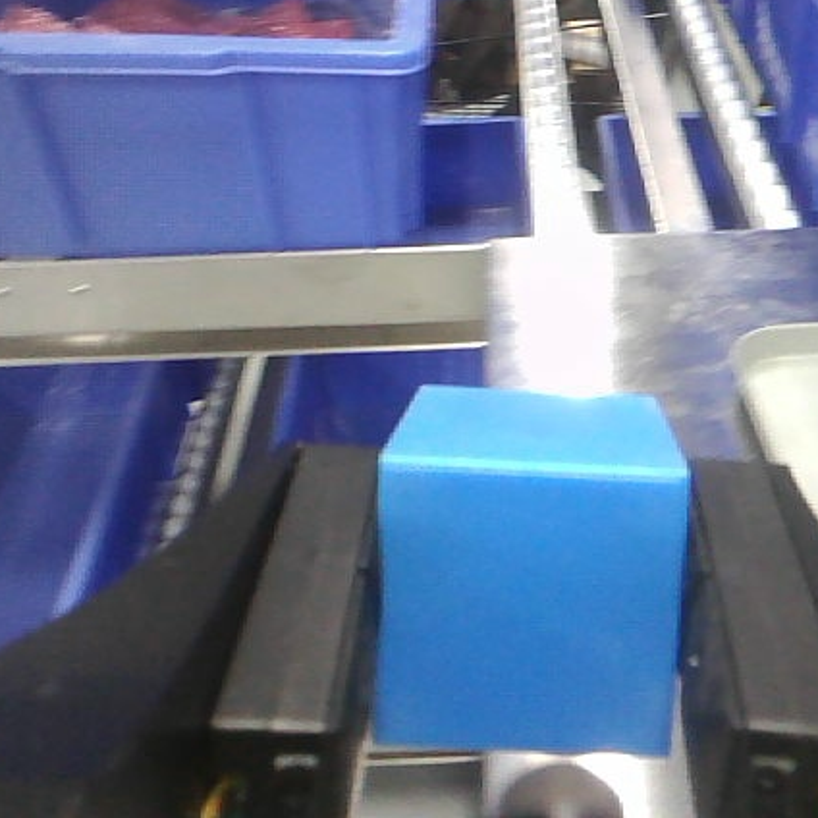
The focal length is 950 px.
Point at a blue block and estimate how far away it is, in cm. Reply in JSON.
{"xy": [537, 508], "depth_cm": 10.4}
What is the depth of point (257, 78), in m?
0.57
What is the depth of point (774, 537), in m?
0.10
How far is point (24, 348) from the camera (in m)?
0.71
